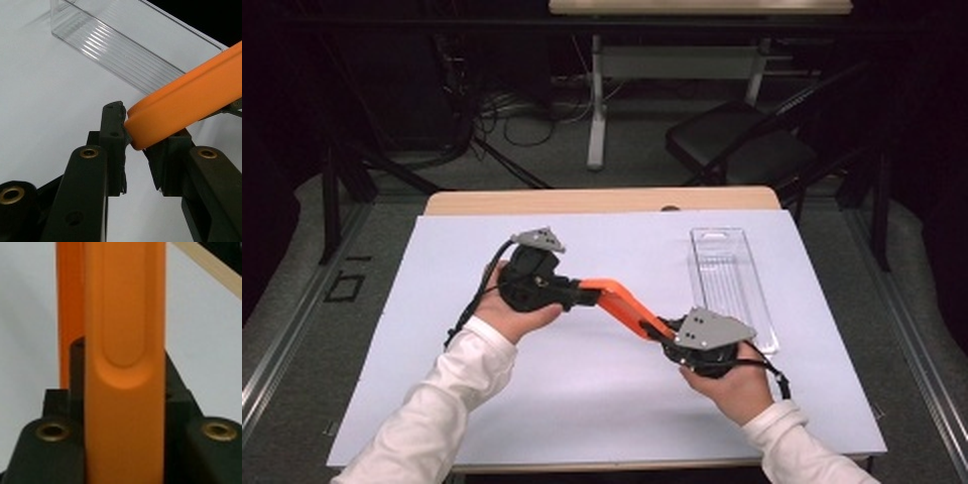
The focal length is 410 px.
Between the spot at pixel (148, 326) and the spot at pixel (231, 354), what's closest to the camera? the spot at pixel (148, 326)
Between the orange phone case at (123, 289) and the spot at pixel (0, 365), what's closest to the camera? the orange phone case at (123, 289)
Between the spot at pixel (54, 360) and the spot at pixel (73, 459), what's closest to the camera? the spot at pixel (73, 459)
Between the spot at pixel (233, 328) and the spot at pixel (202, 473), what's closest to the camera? the spot at pixel (202, 473)
